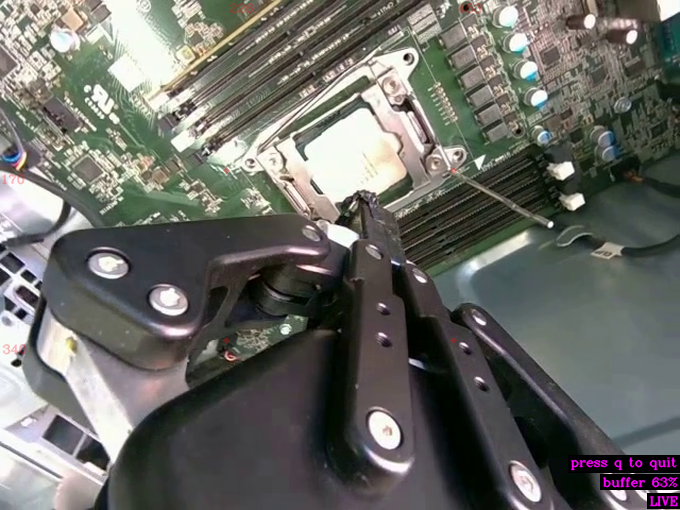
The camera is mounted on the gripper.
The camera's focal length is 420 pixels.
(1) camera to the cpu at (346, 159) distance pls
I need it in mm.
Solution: 215mm
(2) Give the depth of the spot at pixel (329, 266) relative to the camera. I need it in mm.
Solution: 117mm
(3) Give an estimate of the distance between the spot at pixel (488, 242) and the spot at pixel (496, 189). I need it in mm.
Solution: 35mm
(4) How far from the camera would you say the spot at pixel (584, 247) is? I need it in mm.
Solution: 220mm
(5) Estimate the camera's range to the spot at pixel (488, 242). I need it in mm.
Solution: 251mm
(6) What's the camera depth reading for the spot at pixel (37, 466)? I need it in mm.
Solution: 223mm
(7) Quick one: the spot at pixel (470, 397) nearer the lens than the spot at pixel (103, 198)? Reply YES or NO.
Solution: YES
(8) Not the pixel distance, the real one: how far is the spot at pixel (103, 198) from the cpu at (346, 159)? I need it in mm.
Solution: 137mm
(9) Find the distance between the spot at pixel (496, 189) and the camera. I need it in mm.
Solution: 232mm
